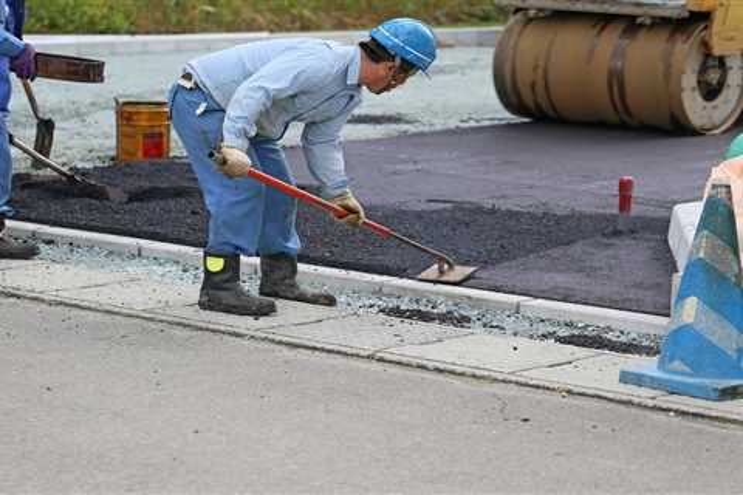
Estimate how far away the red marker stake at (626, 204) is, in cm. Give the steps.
Opposite edges: (626, 176), (624, 231)
True size ≈ 28.8 cm
Size in pixels = √((626 − 624)² + (231 − 176)²) = 55 px
Focal length ≈ 3380 px
Distance from the camera = focal length × true size / size in pixels = 3380 × 28.8 / 55 = 1769.9 cm
